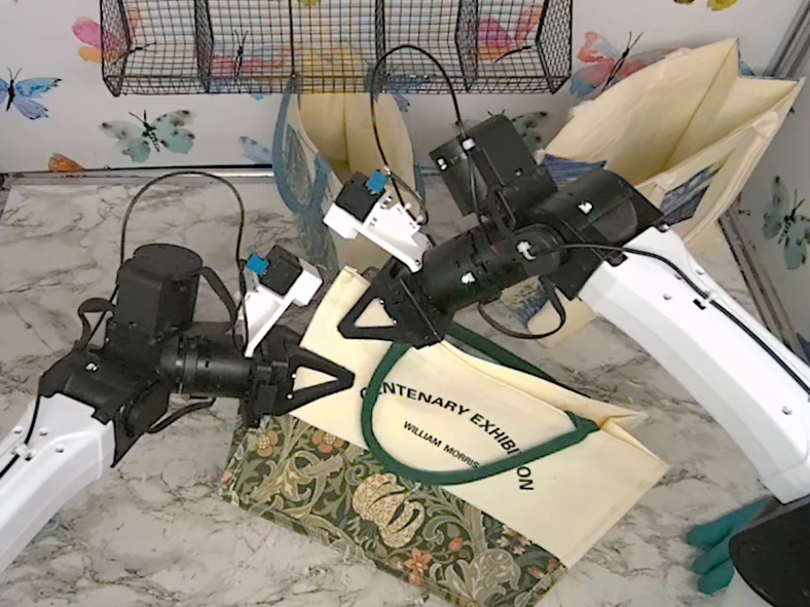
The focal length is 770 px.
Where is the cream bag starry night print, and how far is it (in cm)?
(695, 110), 107.2 cm
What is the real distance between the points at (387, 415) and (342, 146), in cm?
55.1
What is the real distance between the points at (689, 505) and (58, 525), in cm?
73.1
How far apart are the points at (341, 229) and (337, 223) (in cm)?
0.6
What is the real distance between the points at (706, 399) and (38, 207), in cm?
100.3
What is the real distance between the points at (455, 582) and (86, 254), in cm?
69.0
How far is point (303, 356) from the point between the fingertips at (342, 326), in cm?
5.4
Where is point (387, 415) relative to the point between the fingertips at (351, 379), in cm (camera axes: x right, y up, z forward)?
3.5, -3.7, 1.9
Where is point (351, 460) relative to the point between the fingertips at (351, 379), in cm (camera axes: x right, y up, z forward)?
0.1, -8.0, 2.2
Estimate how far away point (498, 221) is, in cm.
60.9
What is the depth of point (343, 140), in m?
1.180
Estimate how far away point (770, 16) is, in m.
1.017
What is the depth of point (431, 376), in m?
0.684
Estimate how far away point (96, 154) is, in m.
1.254
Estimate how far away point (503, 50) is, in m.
1.134
